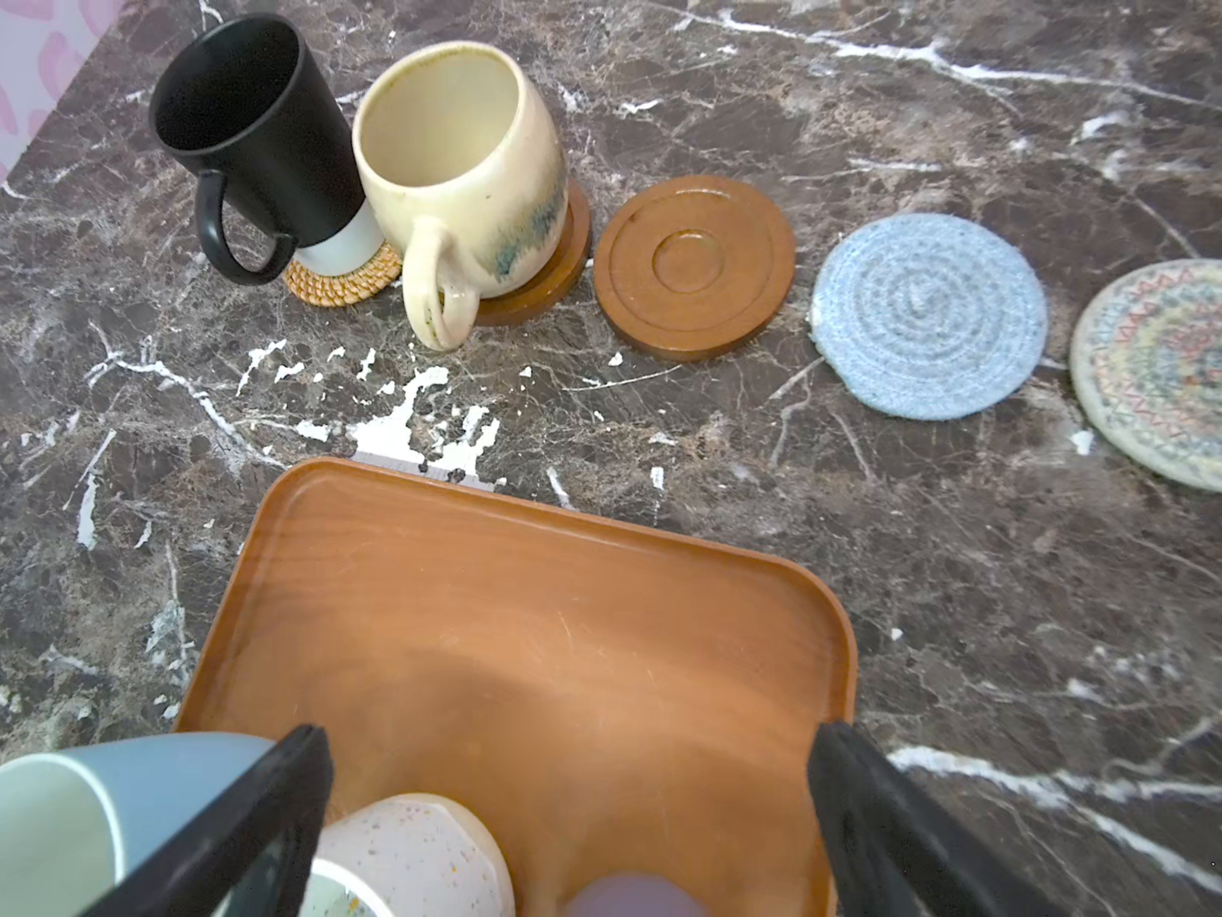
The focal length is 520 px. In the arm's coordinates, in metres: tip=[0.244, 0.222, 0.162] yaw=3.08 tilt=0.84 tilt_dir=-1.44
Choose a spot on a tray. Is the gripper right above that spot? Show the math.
Tray: pixel (593, 676)
Going straight down, the gripper lands at: (630, 696)
Offset right in the picture ~ -0.018 m
Offset up in the picture ~ 0.008 m
Picture right, in the arm's axes = (cos(yaw), sin(yaw)) = (cos(3.08), sin(3.08)) = (-0.998, 0.062)
Picture up, in the arm's axes = (-sin(yaw), cos(yaw)) = (-0.062, -0.998)
Move = offset right * picture right + offset up * picture up = -0.018 * (-0.998, 0.062) + 0.008 * (-0.062, -0.998) = (0.017, -0.009) m
Goal = tip + move = (0.244, 0.222) + (0.017, -0.009) = (0.261, 0.213) m
Length of the move = sqrt(0.017**2 + (-0.009)**2) = 0.019 m
Lined up (within 0.02 m)? 0.019 < 0.02, so yes
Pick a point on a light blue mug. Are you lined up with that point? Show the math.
Light blue mug: pixel (63, 819)
Going straight down, the gripper lands at: (630, 696)
Offset right in the picture ~ -0.205 m
Offset up in the picture ~ -0.036 m
Picture right, in the arm's axes = (cos(yaw), sin(yaw)) = (cos(3.08), sin(3.08)) = (-0.998, 0.062)
Picture up, in the arm's axes = (-sin(yaw), cos(yaw)) = (-0.062, -0.998)
Move = offset right * picture right + offset up * picture up = -0.205 * (-0.998, 0.062) + (-0.036) * (-0.062, -0.998) = (0.207, 0.023) m
Goal = tip + move = (0.244, 0.222) + (0.207, 0.023) = (0.451, 0.245) m
Length of the move = sqrt(0.207**2 + 0.023**2) = 0.208 m
Lined up (within 0.02 m)? 0.208 >= 0.02, so no
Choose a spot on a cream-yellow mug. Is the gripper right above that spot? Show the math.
Cream-yellow mug: pixel (470, 221)
Going straight down, the gripper lands at: (630, 696)
Offset right in the picture ~ -0.055 m
Offset up in the picture ~ 0.190 m
Picture right, in the arm's axes = (cos(yaw), sin(yaw)) = (cos(3.08), sin(3.08)) = (-0.998, 0.062)
Picture up, in the arm's axes = (-sin(yaw), cos(yaw)) = (-0.062, -0.998)
Move = offset right * picture right + offset up * picture up = -0.055 * (-0.998, 0.062) + 0.190 * (-0.062, -0.998) = (0.043, -0.193) m
Goal = tip + move = (0.244, 0.222) + (0.043, -0.193) = (0.287, 0.029) m
Length of the move = sqrt(0.043**2 + (-0.193)**2) = 0.198 m
Lined up (within 0.02 m)? 0.198 >= 0.02, so no
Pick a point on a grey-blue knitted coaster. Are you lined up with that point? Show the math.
Grey-blue knitted coaster: pixel (929, 313)
Going straight down, the gripper lands at: (630, 696)
Offset right in the picture ~ 0.157 m
Offset up in the picture ~ 0.164 m
Picture right, in the arm's axes = (cos(yaw), sin(yaw)) = (cos(3.08), sin(3.08)) = (-0.998, 0.062)
Picture up, in the arm's axes = (-sin(yaw), cos(yaw)) = (-0.062, -0.998)
Move = offset right * picture right + offset up * picture up = 0.157 * (-0.998, 0.062) + 0.164 * (-0.062, -0.998) = (-0.167, -0.154) m
Goal = tip + move = (0.244, 0.222) + (-0.167, -0.154) = (0.077, 0.068) m
Length of the move = sqrt((-0.167)**2 + (-0.154)**2) = 0.227 m
Lined up (within 0.02 m)? 0.227 >= 0.02, so no
